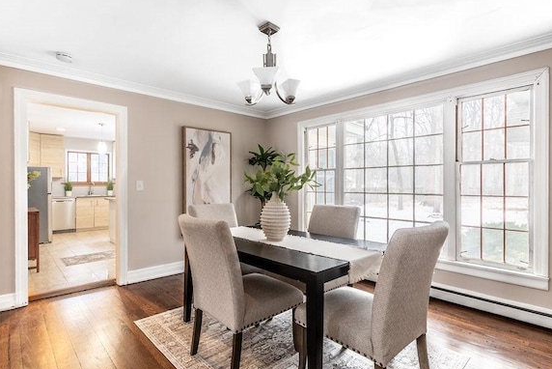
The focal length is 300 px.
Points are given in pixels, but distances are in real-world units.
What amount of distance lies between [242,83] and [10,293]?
9.77 ft

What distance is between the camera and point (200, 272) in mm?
1901

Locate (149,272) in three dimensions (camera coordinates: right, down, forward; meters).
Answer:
(-1.59, 1.11, 3.76)

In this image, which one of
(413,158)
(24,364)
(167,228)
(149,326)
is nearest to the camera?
(24,364)

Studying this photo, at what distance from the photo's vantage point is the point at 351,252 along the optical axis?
6.49 feet

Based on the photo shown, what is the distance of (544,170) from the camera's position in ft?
8.01

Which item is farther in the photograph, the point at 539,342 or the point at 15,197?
the point at 15,197

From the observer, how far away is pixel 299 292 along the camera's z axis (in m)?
2.09

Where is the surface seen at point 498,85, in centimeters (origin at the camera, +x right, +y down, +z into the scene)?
(203, -90, 270)

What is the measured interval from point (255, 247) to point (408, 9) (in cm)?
196

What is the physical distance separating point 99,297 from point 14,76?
2335mm

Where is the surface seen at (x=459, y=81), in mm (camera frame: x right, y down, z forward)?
(1831, -1022, 2946)

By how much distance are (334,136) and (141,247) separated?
2912mm

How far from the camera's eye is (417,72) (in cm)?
317

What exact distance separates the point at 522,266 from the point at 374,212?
1487 mm

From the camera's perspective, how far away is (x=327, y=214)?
2.88 meters

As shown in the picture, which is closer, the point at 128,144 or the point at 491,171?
the point at 491,171

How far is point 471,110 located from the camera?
292 cm

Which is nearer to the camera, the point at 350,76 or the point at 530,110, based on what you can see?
the point at 530,110

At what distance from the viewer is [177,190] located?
4012mm

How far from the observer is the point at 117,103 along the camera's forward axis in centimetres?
353

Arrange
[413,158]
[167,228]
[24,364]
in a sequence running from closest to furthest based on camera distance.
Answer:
[24,364], [413,158], [167,228]

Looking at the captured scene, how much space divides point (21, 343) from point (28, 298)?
39.2 inches
